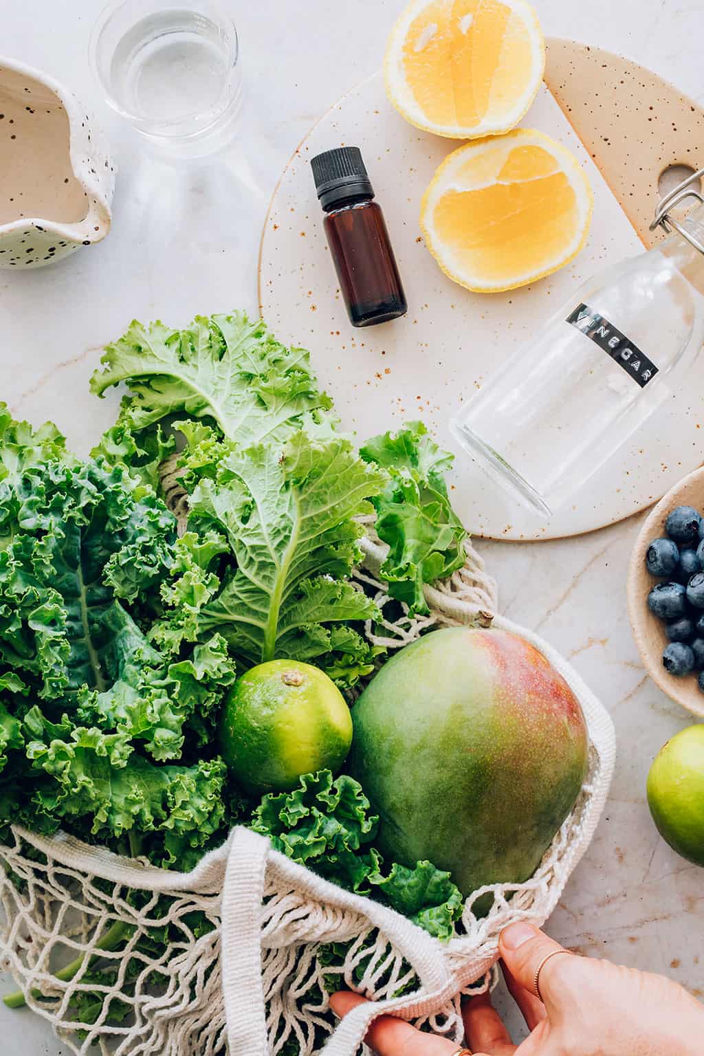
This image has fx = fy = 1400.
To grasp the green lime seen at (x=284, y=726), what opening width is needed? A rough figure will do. 5 cm.
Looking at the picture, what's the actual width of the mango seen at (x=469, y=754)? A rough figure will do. 9 cm.
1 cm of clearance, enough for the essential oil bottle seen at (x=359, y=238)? No.
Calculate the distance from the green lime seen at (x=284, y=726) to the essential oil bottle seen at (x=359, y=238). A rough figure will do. 22 cm.
